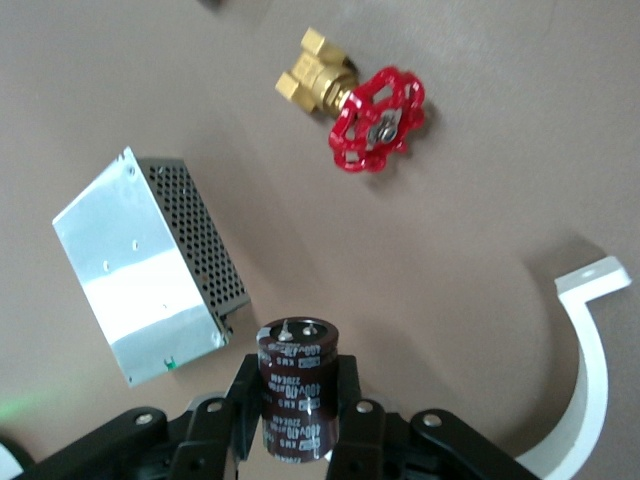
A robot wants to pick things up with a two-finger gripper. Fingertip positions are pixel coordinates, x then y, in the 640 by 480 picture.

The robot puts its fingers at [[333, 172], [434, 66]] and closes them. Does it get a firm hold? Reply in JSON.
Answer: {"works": true}

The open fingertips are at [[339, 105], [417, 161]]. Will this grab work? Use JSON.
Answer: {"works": true}

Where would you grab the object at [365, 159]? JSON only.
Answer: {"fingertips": [[343, 94], [421, 156]]}

